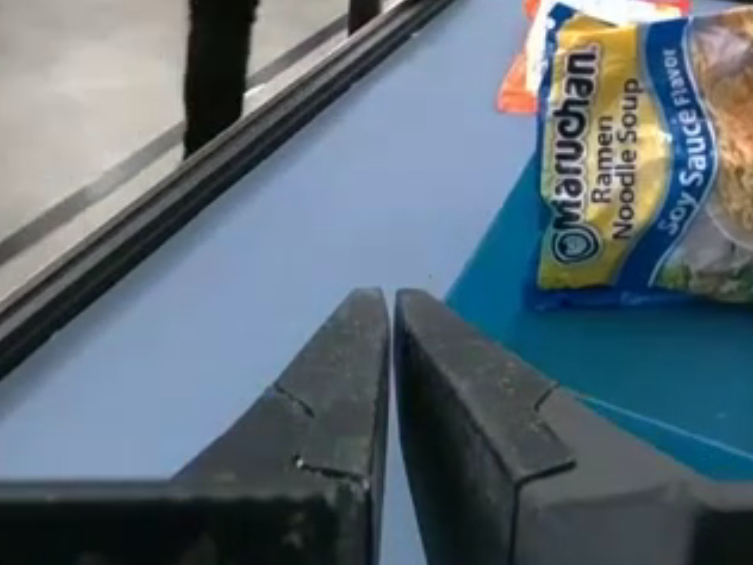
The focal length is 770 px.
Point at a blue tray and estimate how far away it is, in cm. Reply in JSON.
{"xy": [727, 382], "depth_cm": 31.2}
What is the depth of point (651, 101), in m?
0.326
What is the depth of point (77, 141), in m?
2.137
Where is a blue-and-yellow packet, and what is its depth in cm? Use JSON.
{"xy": [680, 98], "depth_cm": 32.3}
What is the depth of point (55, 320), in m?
0.348
